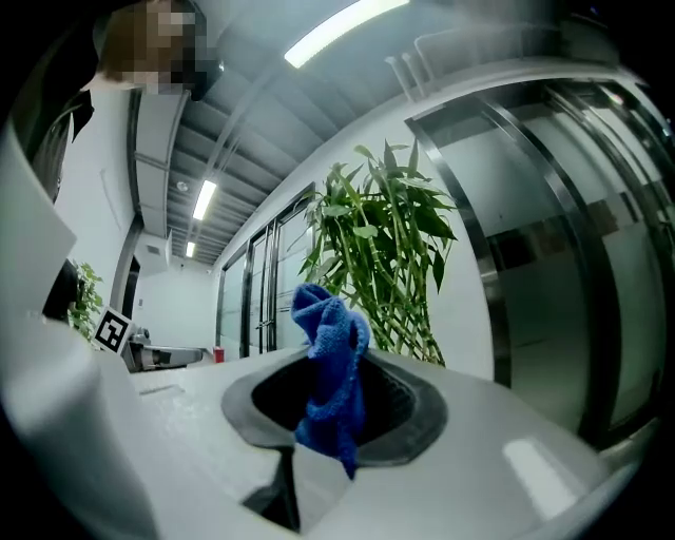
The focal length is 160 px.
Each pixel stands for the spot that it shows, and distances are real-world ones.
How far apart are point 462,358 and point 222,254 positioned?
562.1 cm

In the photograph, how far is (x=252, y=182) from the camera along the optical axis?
7.944 ft

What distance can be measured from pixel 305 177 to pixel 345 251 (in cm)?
189.2

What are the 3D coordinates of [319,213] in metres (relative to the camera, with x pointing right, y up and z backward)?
(-0.069, 0.196, -0.550)

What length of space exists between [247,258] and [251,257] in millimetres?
78

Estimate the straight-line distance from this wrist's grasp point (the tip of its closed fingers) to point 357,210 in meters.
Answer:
0.49

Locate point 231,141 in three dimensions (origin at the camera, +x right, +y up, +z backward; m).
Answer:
(-1.495, 1.770, -1.619)

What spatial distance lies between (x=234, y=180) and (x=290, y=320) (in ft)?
8.30

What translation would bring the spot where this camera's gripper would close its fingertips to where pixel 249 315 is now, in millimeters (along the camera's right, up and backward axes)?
(-1389, -701, -2144)

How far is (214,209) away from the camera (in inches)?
108.50

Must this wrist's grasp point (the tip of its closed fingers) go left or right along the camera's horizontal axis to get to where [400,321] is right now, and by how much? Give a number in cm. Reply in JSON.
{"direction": "right", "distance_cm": 20.4}

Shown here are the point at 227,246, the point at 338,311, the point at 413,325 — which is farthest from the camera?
the point at 227,246

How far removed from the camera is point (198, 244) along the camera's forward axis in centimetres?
372.8

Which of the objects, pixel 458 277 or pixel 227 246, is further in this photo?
pixel 227 246

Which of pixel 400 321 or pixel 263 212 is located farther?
pixel 263 212

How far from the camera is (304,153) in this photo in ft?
6.71

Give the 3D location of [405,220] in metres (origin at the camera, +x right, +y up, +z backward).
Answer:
(0.221, 0.155, -0.487)

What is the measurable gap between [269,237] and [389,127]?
2.06m

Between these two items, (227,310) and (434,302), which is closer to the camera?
(434,302)

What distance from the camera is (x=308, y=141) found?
1868 millimetres

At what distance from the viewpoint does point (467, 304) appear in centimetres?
64.8

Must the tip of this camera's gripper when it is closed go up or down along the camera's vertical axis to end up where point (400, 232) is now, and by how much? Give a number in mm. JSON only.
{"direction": "up", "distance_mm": 164}

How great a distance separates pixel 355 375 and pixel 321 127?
2502 millimetres

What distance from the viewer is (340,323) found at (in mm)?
86

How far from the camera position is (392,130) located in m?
1.17

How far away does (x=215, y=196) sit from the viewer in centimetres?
246.1

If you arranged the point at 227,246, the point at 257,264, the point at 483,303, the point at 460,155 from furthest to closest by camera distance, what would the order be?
the point at 227,246 > the point at 257,264 > the point at 460,155 > the point at 483,303
